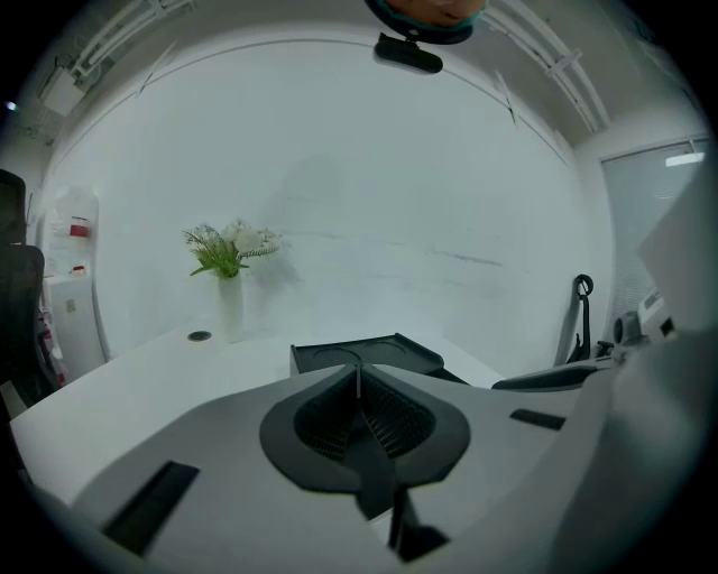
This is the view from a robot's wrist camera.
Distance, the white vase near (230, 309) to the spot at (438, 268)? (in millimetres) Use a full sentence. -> The vector from the white vase near (230, 309) to the spot at (438, 268) has a length of 603 mm.
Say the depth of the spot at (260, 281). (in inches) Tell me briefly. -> The depth of the spot at (260, 281) is 17.5 in.
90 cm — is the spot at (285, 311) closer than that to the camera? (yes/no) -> Yes.
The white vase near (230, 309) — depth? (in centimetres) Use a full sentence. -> In camera coordinates, the white vase near (230, 309) has a depth of 34.0 cm.
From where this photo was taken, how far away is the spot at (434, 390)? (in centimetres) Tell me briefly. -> The spot at (434, 390) is at a depth of 6.5 cm.
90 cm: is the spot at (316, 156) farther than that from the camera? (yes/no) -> No.
